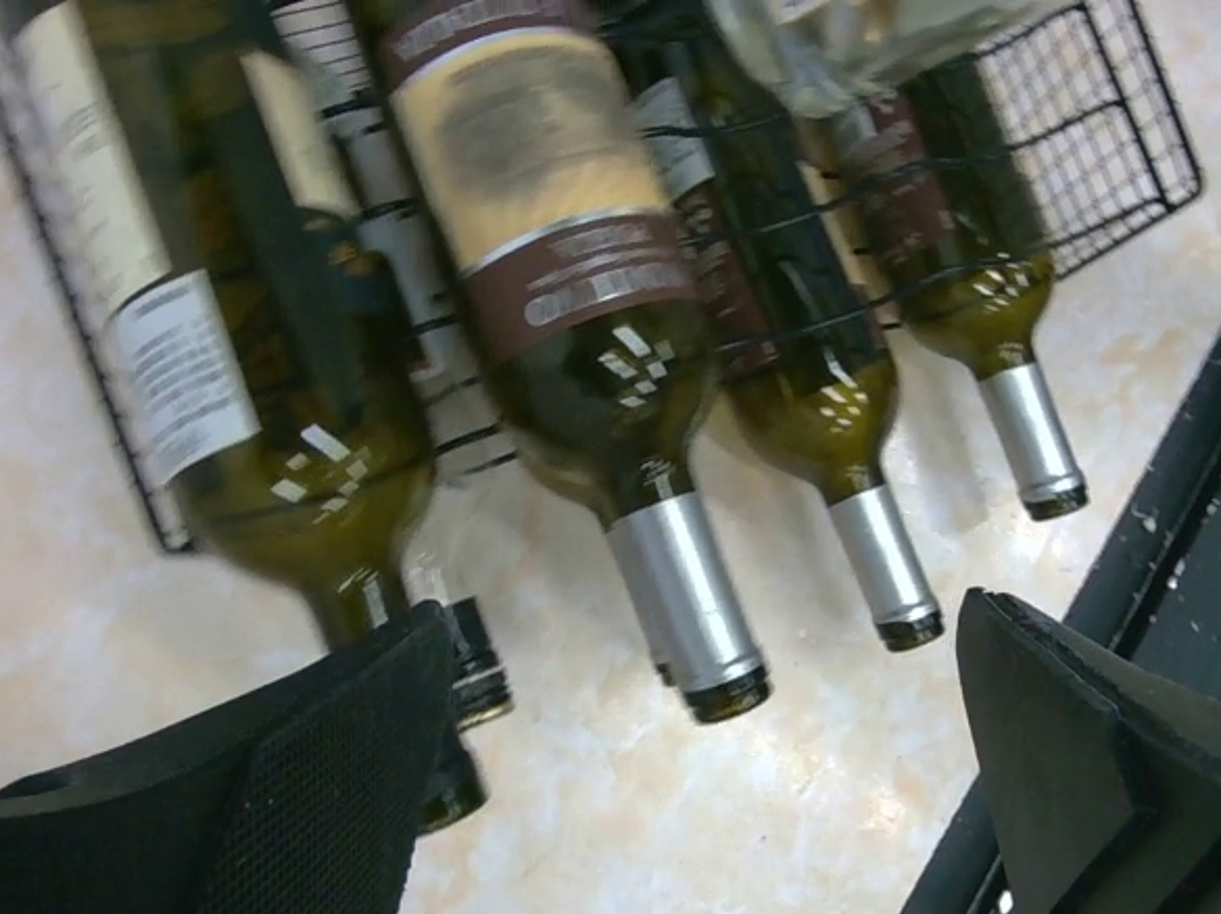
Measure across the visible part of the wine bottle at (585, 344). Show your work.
True span ≈ 6.6 cm
Endpoints: (486, 380), (696, 305)
Apparent span = √((696 − 486)² + (380 − 305)²) = 223 px
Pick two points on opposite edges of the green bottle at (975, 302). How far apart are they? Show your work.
True span ≈ 6.5 cm
Endpoints: (913, 329), (1053, 269)
Apparent span = √((1053 − 913)² + (329 − 269)²) = 152 px
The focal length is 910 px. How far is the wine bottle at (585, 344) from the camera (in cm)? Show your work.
Distance from the camera = focal length × true span / apparent span = 910 × 6.6 / 223 = 26.9 cm
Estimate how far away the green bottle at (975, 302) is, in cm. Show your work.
Distance from the camera = focal length × true span / apparent span = 910 × 6.5 / 152 = 38.9 cm
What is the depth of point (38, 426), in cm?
38.6
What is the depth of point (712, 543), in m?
0.280
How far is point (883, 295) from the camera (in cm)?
41.5
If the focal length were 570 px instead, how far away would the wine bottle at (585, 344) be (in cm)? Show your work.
Distance from the camera = focal length × true span / apparent span = 570 × 6.6 / 223 = 16.9 cm
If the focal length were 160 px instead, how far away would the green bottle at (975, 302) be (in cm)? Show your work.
Distance from the camera = focal length × true span / apparent span = 160 × 6.5 / 152 = 6.8 cm
